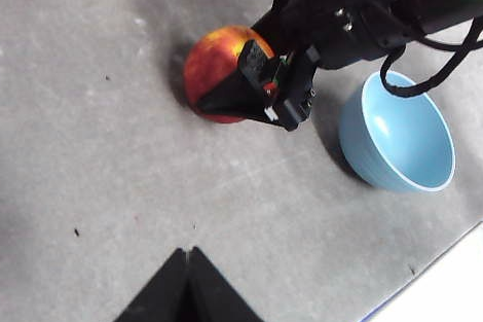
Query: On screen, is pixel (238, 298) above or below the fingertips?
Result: Below
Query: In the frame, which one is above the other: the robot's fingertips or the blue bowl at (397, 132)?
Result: The blue bowl at (397, 132)
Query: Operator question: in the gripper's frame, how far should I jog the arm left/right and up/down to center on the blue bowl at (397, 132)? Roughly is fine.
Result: Right 9 in / down 3 in
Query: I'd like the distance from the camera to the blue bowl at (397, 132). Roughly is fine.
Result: 19 in
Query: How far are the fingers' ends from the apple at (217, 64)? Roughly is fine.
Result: 10 in
